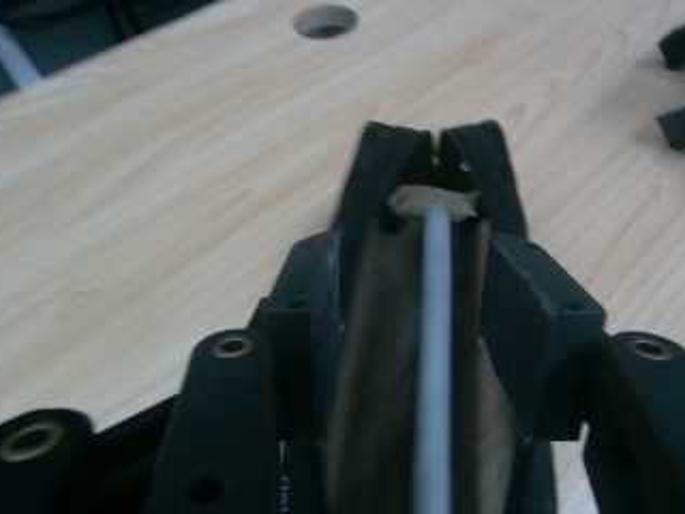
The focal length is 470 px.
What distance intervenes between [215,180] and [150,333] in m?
0.10

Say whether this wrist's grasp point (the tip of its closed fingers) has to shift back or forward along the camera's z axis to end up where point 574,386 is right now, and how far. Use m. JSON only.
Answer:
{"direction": "back", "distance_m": 0.038}

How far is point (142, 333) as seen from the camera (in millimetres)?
220

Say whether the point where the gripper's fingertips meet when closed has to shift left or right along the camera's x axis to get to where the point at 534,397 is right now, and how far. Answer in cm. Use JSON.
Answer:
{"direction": "right", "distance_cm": 1.7}

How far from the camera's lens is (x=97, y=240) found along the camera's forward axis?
0.25m

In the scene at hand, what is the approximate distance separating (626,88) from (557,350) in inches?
11.47

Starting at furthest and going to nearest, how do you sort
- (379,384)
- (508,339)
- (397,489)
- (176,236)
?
(176,236) > (379,384) > (397,489) > (508,339)

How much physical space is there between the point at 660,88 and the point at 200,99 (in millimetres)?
302

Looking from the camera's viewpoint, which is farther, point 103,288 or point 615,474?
point 103,288

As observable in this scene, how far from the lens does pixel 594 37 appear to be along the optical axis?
323 millimetres

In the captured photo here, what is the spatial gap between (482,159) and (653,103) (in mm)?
188

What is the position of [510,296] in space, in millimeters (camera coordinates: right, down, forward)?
(32, 8, 88)

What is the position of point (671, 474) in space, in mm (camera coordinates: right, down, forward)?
(36, 24, 48)

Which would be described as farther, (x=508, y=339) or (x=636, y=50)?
(x=636, y=50)

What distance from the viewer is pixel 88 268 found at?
9.60 inches

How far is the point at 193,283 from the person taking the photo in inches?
9.17

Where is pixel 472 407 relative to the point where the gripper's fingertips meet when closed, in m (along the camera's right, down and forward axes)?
(0.036, 0.053, 0.071)

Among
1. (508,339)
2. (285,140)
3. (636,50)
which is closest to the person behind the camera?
(508,339)

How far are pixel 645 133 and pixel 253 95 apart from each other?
247 mm

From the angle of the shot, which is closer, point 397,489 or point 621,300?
point 397,489

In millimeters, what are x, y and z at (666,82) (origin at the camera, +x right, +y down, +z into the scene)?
(213, -115, 290)

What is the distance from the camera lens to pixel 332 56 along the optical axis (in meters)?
0.33

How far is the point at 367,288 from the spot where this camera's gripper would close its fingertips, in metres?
0.11

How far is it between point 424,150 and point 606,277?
10.7cm

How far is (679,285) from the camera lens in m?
0.21

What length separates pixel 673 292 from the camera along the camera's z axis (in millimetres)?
208

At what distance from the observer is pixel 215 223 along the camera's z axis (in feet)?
0.83
